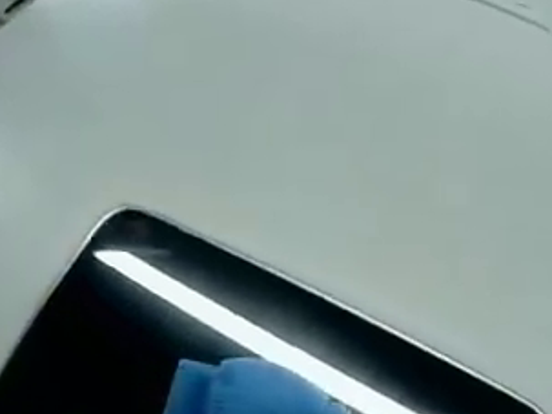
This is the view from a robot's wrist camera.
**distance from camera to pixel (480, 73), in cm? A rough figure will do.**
around 23 cm

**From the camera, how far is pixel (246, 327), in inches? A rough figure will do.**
around 6 in

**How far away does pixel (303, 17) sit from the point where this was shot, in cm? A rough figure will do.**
around 29 cm

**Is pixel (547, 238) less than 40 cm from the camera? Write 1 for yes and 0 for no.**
1

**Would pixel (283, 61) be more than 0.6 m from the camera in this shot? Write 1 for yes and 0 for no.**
0

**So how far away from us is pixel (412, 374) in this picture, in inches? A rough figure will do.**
around 5 in

